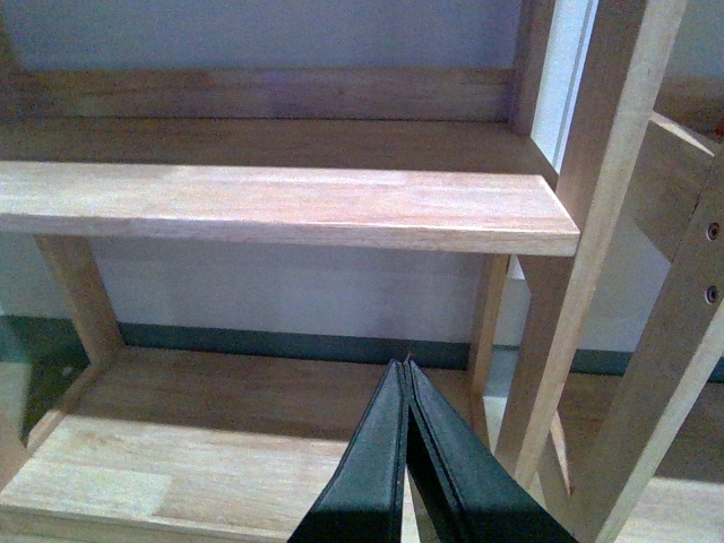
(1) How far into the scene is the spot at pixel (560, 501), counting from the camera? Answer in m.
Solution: Looks like 0.545 metres.
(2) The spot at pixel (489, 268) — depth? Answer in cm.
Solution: 62.6 centimetres.
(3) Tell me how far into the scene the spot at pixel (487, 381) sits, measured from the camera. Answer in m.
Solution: Estimated at 0.710 metres.
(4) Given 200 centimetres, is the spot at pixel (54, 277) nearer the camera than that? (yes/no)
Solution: yes
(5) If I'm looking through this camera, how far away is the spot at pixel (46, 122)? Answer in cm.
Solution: Roughly 54.8 centimetres.
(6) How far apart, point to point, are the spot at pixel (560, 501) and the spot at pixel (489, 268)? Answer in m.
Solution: My estimate is 0.305 metres.
